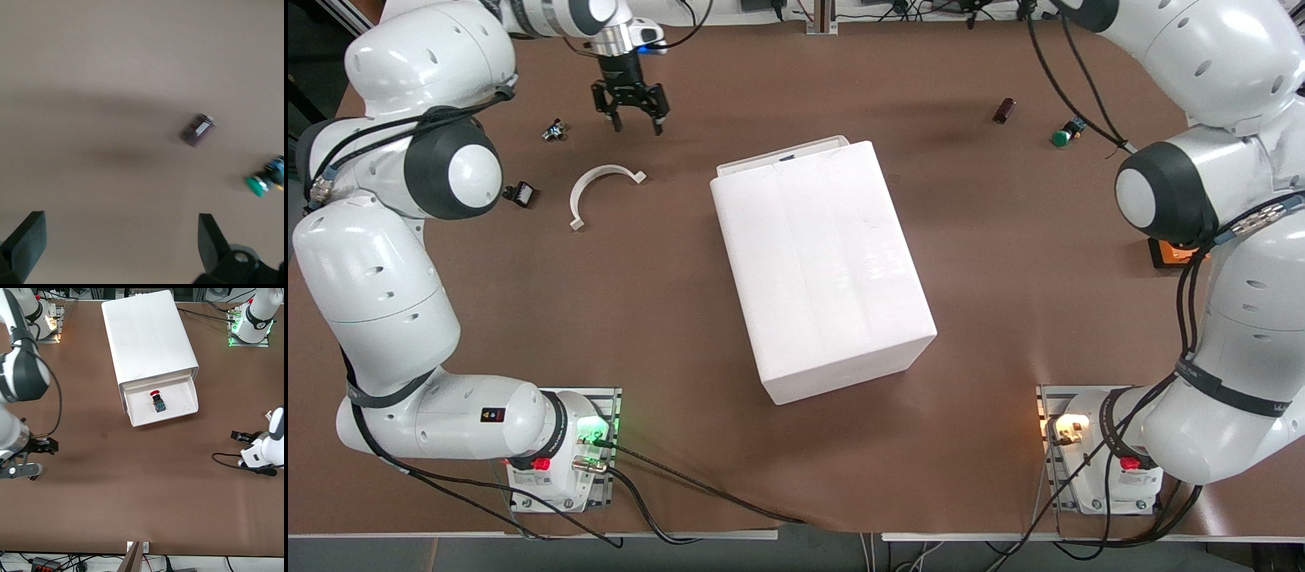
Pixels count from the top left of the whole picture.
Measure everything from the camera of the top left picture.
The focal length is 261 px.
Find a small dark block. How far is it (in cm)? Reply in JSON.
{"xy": [197, 130], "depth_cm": 42.0}
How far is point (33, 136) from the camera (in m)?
0.431
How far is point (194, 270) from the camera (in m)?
0.486
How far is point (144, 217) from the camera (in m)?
0.463
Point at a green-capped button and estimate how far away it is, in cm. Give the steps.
Location: (268, 177)
Edge pixels: (265, 166), (281, 189)
Size in the image = √((281 − 265)² + (189 − 166)²) = 28 px
True size ≈ 4.6 cm
Depth = focal length × true size / size in the image = 261 × 4.6 / 28 = 42.9 cm
